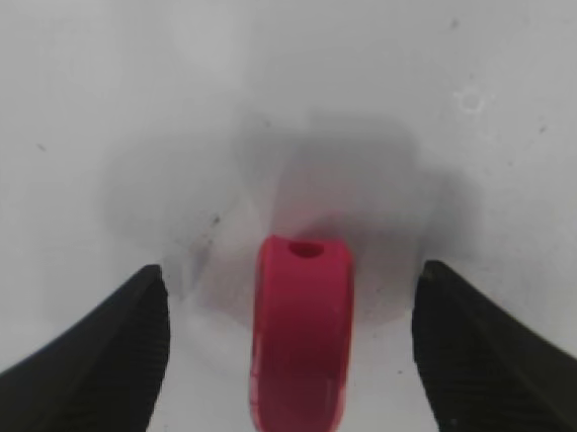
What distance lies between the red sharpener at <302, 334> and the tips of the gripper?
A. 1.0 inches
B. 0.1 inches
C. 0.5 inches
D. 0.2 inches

A.

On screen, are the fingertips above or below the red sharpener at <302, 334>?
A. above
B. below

A.

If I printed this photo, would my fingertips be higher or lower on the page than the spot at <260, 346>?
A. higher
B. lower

A.

